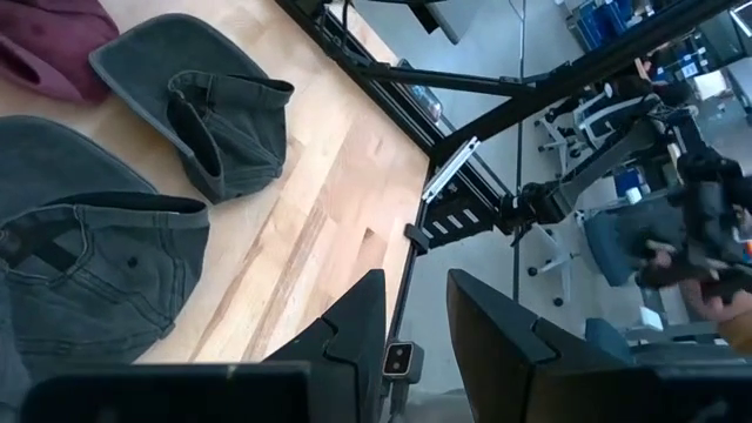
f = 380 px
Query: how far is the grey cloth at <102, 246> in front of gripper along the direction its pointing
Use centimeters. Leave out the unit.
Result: 19.9
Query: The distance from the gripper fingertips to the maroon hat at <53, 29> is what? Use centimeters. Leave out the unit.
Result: 42.8
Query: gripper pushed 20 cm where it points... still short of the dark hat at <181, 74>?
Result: Yes.
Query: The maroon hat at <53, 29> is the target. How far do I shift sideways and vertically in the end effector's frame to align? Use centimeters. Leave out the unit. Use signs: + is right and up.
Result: [-30.7, 9.7]
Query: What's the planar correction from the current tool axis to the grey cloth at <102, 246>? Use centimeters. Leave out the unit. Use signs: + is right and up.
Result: [-24.9, -8.0]
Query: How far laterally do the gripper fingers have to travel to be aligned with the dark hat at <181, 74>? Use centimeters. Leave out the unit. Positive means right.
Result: -23.0
